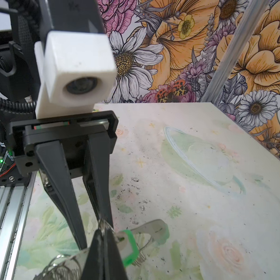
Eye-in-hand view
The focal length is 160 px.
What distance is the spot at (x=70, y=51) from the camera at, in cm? 6.6 cm.
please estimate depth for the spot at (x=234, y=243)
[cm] 34.9 cm.
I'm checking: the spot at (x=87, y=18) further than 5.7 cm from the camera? Yes.
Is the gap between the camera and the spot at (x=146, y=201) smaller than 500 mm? Yes.
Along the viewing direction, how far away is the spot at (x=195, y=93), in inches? 33.1 in.
